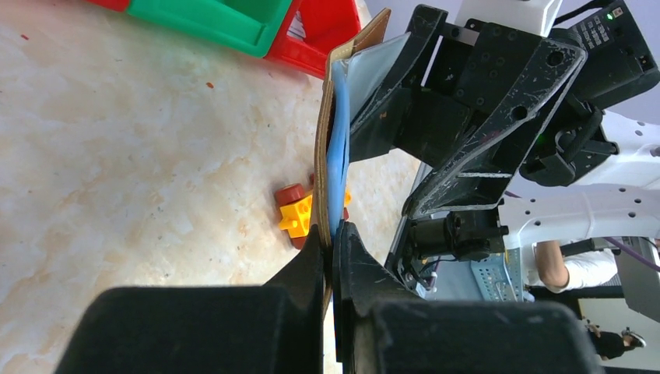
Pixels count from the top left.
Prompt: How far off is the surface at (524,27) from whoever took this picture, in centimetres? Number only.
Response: 20

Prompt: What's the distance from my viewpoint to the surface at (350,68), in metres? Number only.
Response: 0.16

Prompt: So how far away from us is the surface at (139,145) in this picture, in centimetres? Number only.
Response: 23

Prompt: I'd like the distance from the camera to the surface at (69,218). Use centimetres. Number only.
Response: 19

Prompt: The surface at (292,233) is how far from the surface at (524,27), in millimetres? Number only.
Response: 240

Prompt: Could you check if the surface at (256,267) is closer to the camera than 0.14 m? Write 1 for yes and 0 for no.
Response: 0

